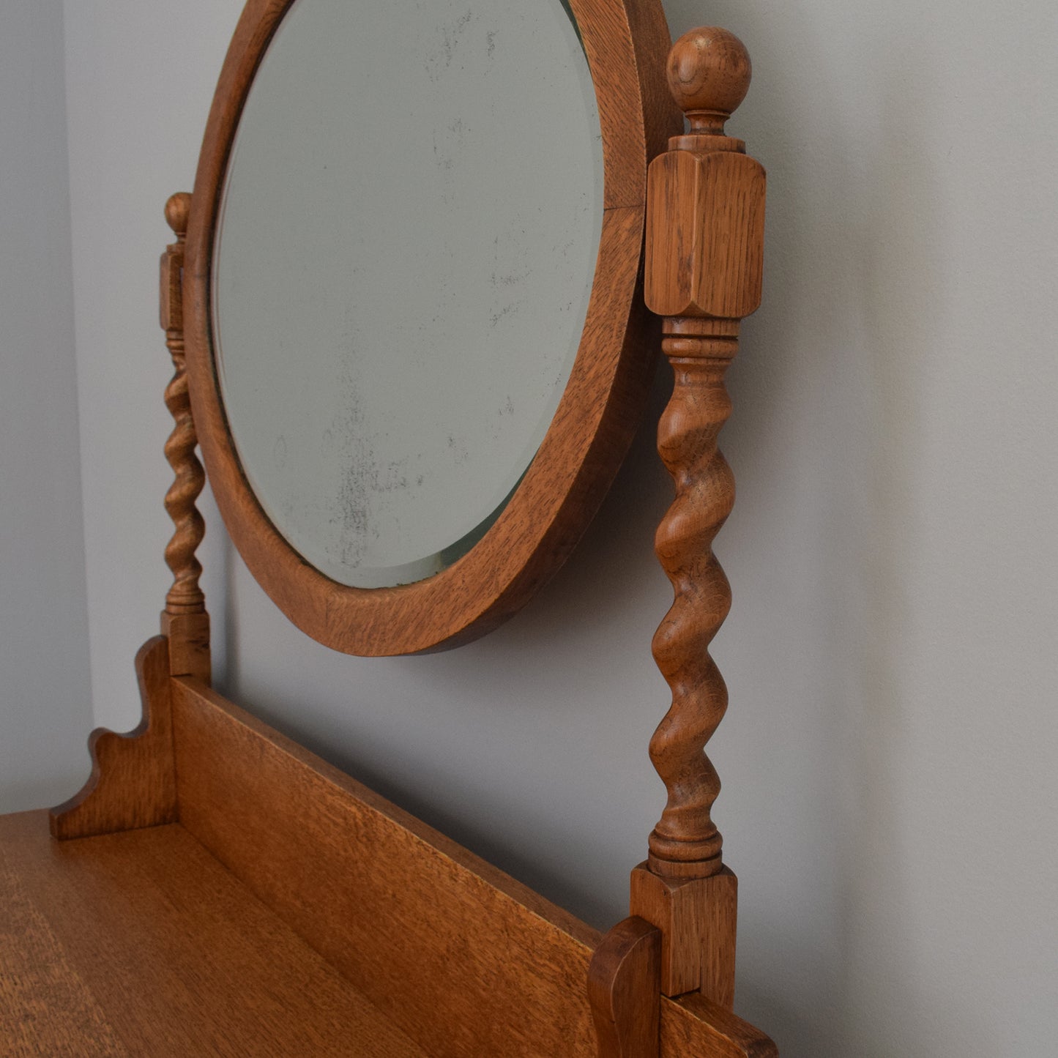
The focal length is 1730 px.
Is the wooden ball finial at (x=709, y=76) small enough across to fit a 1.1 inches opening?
no
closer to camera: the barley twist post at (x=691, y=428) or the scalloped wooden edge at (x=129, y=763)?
the barley twist post
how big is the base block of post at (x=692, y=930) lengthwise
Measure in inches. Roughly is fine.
about 3 inches
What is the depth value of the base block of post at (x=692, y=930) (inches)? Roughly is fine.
about 36 inches
